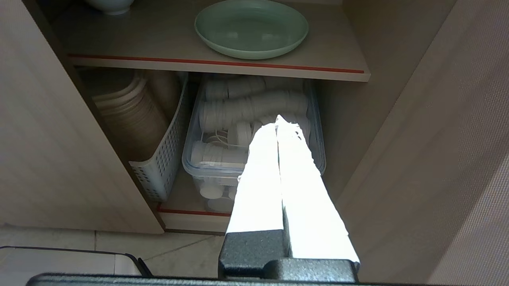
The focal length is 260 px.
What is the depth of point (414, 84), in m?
0.27
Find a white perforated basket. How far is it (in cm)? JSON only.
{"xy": [167, 159], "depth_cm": 64.0}
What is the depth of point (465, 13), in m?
0.21
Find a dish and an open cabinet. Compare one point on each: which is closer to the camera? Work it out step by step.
Dish: pixel (251, 28), depth: about 47.4 cm
Open cabinet: pixel (398, 131), depth: about 30.4 cm
Compare the depths: 30.4 < 47.4
Closer to the camera: open cabinet
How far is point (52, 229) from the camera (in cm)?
71.7
